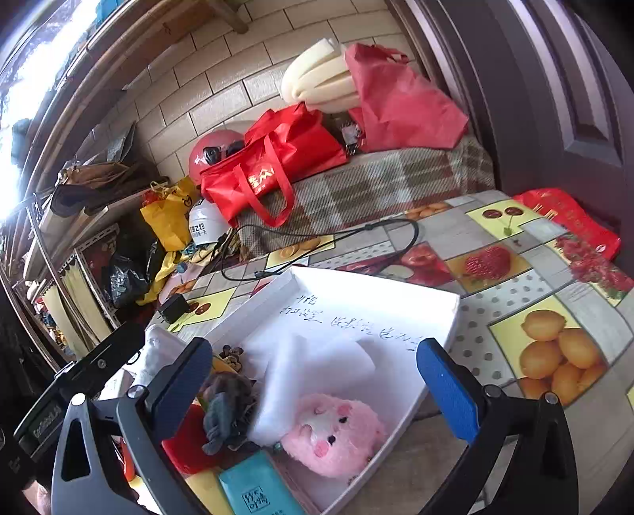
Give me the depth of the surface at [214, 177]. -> Approximately 62.3 cm.
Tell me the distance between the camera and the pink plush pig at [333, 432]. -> That's 12.9 cm.
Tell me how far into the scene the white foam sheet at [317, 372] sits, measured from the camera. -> Approximately 19.4 cm.
